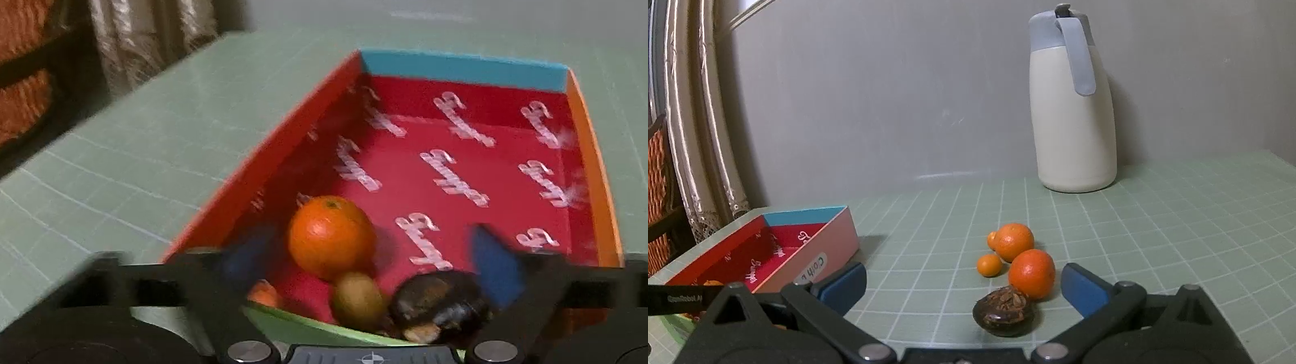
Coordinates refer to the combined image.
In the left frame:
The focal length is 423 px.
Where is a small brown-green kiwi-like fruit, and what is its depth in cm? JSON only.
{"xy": [359, 297], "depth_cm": 16.1}
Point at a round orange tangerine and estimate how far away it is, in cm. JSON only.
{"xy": [331, 236], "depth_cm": 18.9}
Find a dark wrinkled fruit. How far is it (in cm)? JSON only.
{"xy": [441, 306], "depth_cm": 14.9}
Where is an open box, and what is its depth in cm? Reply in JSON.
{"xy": [463, 169], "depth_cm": 28.1}
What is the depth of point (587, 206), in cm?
19.0
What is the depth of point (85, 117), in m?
0.680
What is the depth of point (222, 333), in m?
0.065
